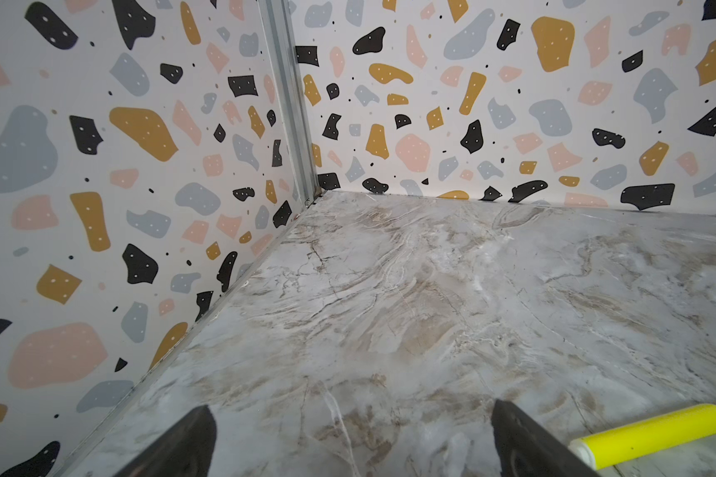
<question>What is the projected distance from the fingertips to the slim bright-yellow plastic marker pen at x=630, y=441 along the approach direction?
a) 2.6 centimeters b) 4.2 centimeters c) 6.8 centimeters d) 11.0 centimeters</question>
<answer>b) 4.2 centimeters</answer>
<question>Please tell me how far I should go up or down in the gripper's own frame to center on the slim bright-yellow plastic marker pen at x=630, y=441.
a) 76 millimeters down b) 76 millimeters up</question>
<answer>a) 76 millimeters down</answer>
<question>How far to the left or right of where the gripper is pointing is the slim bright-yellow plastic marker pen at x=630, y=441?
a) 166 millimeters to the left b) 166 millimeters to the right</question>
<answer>b) 166 millimeters to the right</answer>
